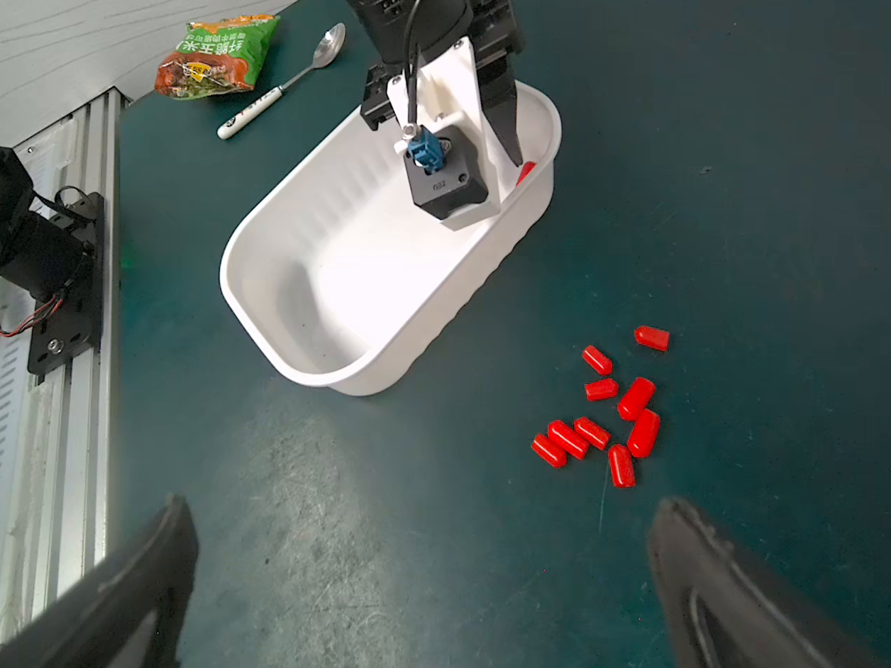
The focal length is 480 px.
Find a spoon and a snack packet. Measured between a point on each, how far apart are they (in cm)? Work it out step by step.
Spoon: at (335, 37), depth ≈ 57.3 cm
Snack packet: at (216, 62), depth ≈ 56.8 cm
Offset across the image ≈ 14.3 cm
Depth offset = 57.3 − 56.8 = 0.5 cm
Total distance = √(offset across the image² + depth offset²) = √(14.3² + 0.5²) = 14.3 cm
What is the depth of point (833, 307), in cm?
28.3
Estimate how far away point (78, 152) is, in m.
0.64
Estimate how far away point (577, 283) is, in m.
0.34
